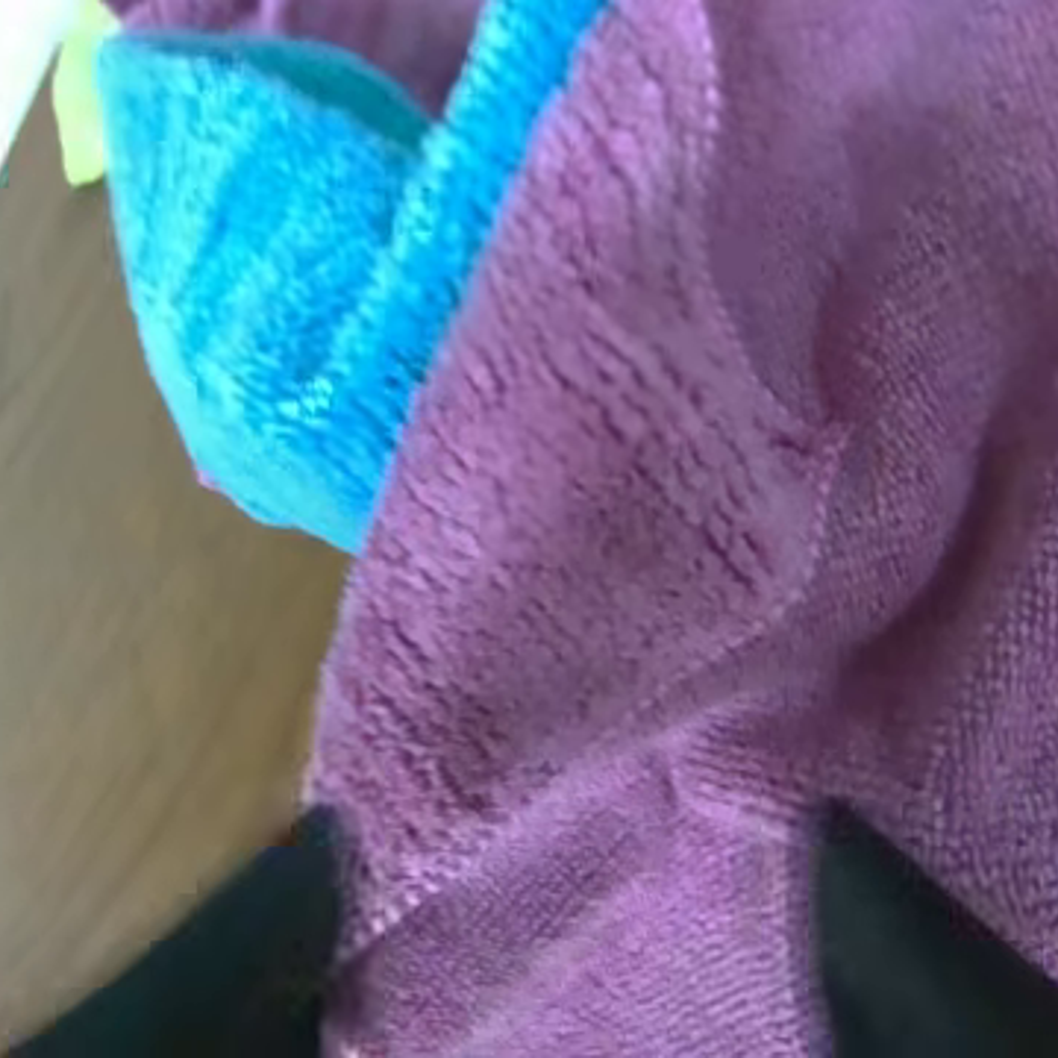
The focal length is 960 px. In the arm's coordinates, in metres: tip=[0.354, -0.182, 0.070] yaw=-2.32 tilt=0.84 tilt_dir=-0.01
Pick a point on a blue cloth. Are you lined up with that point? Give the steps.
Blue cloth: pixel (295, 251)
Going straight down, the gripper lands at: (761, 822)
Error right in the image ≈ -0.049 m
Error up in the image ≈ 0.080 m
Image right, in the arm's axes = (cos(yaw), sin(yaw)) = (cos(-2.32), sin(-2.32)) = (-0.681, -0.732)
Image up, in the arm's axes = (-sin(yaw), cos(yaw)) = (0.732, -0.681)
Move = error right · image right + error up · image up = -0.049 · (-0.681, -0.732) + 0.080 · (0.732, -0.681) = (0.092, -0.019) m
New position = tip + move = (0.354, -0.182) + (0.092, -0.019) = (0.446, -0.201) m
Length of the move = √(0.092² + (-0.019)²) = 0.094 m
Lined up (within 0.02 m)? 0.094 ≥ 0.02, so no
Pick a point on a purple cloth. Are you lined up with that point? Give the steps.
Purple cloth: pixel (959, 442)
Going straight down, the gripper lands at: (761, 822)
Error right in the image ≈ 0.031 m
Error up in the image ≈ 0.048 m
Image right, in the arm's axes = (cos(yaw), sin(yaw)) = (cos(-2.32), sin(-2.32)) = (-0.681, -0.732)
Image up, in the arm's axes = (-sin(yaw), cos(yaw)) = (0.732, -0.681)
Move = error right · image right + error up · image up = 0.031 · (-0.681, -0.732) + 0.048 · (0.732, -0.681) = (0.014, -0.055) m
New position = tip + move = (0.354, -0.182) + (0.014, -0.055) = (0.368, -0.237) m
Length of the move = √(0.014² + (-0.055)²) = 0.057 m
Lined up (within 0.02 m)? 0.057 ≥ 0.02, so no
